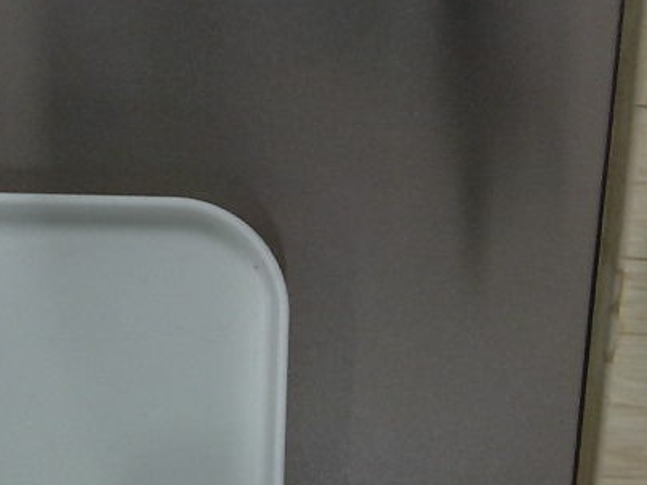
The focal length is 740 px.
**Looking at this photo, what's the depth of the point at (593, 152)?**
Approx. 0.233 m

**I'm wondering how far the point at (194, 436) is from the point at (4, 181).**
Approx. 0.100 m

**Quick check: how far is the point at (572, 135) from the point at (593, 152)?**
Approx. 0.009 m

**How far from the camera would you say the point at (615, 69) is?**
Approx. 0.230 m

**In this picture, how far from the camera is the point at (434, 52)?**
Approx. 0.227 m

